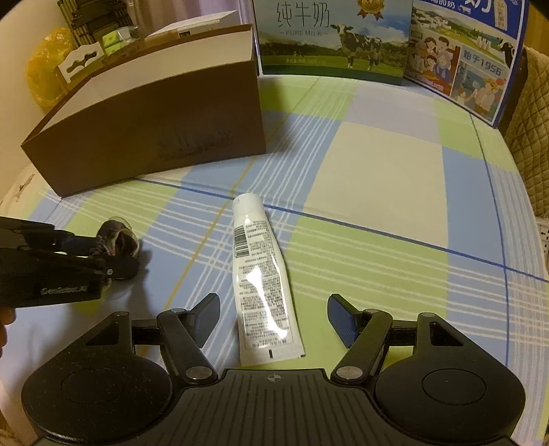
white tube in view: Yes.
